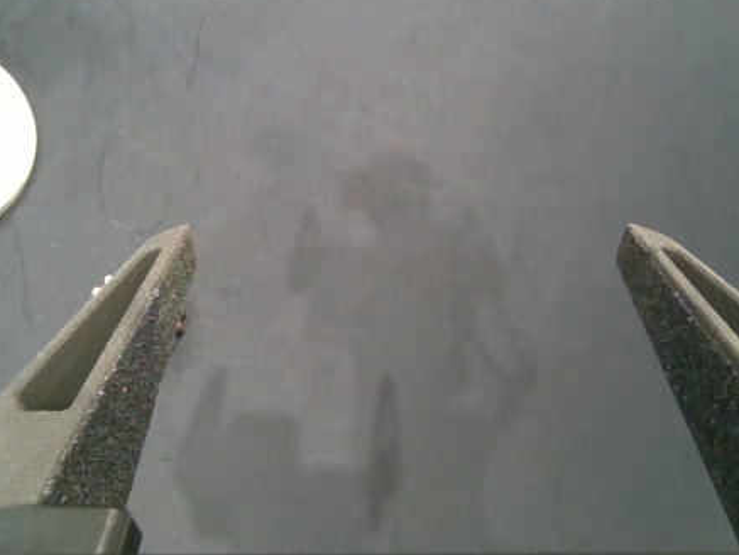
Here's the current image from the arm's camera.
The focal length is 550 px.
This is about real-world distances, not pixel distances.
Say how far point x=24, y=423 is from point x=645, y=214.
Answer: About 17.1 inches apart.
Say how far point x=330, y=156 is from point x=224, y=525.
Answer: About 9.5 inches apart.
Say how far point x=355, y=435 is from point x=504, y=340.
Answer: About 4.7 inches apart.
Say which is more distant from the camera: point x=330, y=156 or point x=24, y=423.
Answer: Looks like point x=330, y=156.
Work out how far point x=645, y=214 is from the camera's viewpoint.
Answer: 16.4 inches from the camera.
What's the camera depth reading for point x=355, y=435?
Answer: The depth is 13.5 inches.
Distance from camera: which is greater, point x=504, y=340 or point x=232, y=493?
Answer: The more distant is point x=504, y=340.
